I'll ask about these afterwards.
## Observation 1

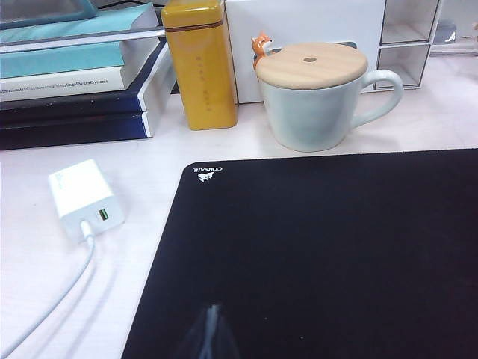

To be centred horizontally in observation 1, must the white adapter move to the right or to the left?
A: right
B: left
A
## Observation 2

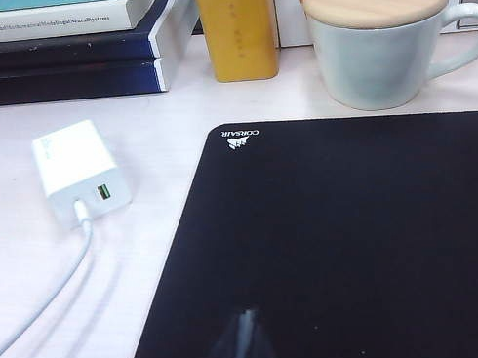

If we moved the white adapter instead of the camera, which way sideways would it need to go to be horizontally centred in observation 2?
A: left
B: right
B
